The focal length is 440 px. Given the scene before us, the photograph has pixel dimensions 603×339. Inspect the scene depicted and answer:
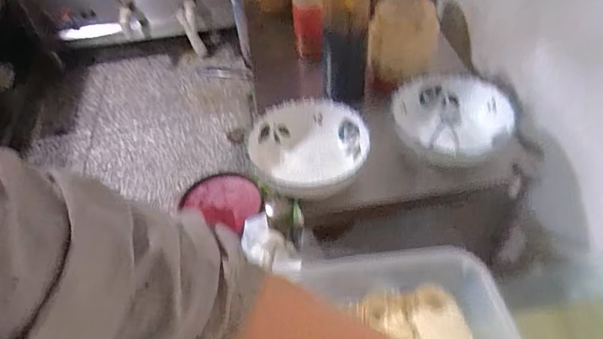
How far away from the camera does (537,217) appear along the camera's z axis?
2.198 feet

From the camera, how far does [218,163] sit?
1730 millimetres

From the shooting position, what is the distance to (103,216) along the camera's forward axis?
222 mm

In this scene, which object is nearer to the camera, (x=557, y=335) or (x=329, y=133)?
(x=557, y=335)

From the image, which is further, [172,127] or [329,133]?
[172,127]

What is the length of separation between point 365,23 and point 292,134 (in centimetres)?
23.3

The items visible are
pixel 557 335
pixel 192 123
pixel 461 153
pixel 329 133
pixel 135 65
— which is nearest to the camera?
pixel 557 335

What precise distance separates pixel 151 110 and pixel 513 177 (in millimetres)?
1551

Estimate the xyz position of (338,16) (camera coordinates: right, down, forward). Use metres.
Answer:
(0.062, -0.253, 0.720)

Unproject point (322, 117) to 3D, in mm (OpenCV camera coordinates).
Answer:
(32, -79, 659)

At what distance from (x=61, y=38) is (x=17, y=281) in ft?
7.270

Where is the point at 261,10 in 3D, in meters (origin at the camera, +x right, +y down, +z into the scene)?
(-0.108, -0.427, 1.173)

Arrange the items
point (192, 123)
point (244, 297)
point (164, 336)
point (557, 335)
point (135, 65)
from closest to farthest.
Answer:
1. point (164, 336)
2. point (244, 297)
3. point (557, 335)
4. point (192, 123)
5. point (135, 65)

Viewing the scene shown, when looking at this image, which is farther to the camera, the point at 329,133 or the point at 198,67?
the point at 198,67

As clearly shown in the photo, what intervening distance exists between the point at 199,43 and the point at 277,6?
115.9 centimetres

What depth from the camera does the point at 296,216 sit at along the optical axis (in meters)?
0.579

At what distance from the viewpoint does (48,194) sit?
21.2cm

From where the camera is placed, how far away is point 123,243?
222 mm

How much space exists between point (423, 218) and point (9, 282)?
23.22 inches

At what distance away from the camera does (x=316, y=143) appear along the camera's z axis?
655 millimetres

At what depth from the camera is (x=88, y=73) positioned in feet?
6.774

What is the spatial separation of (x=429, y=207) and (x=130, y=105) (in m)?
1.624

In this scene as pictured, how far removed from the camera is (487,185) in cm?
61.7
